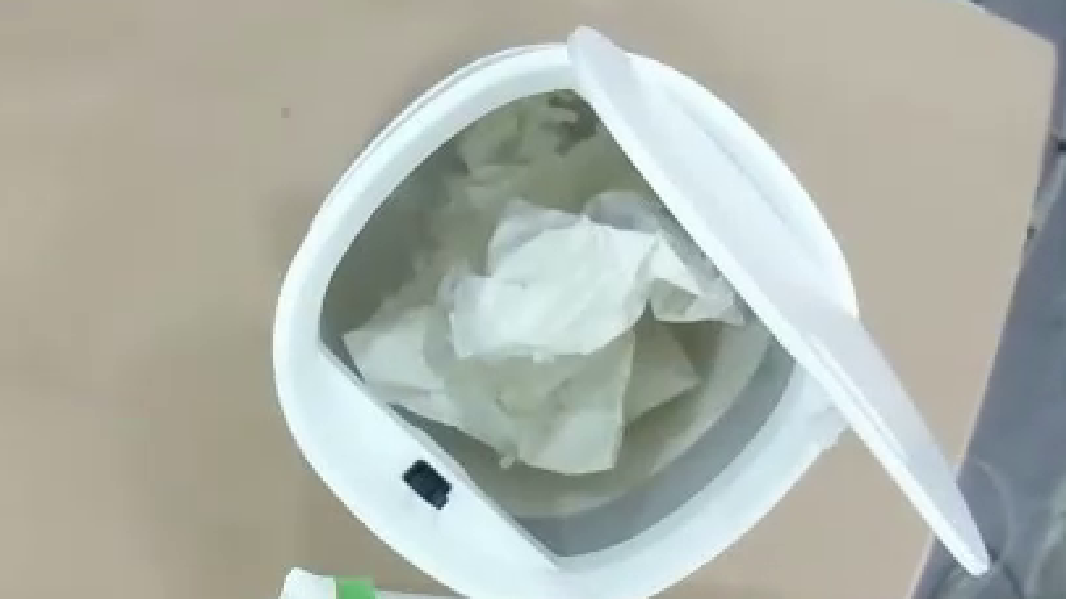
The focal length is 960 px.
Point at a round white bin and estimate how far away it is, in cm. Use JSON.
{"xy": [521, 539], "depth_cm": 24.2}
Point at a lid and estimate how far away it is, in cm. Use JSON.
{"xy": [736, 250], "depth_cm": 11.3}
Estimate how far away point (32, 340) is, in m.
0.359
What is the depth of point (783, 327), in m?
0.107
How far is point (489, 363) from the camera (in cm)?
26.1
